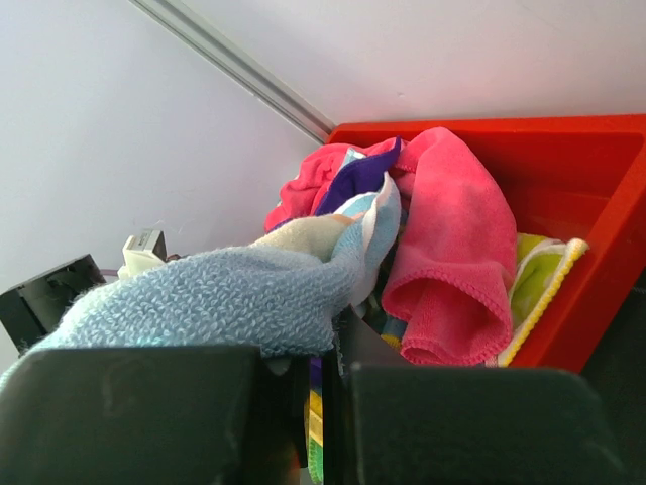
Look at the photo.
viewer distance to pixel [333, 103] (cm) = 51.9
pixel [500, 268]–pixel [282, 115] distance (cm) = 42.7
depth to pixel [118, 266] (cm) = 53.1
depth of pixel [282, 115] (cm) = 57.7
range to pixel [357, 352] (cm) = 8.0
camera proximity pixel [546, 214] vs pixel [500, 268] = pixel [500, 268]
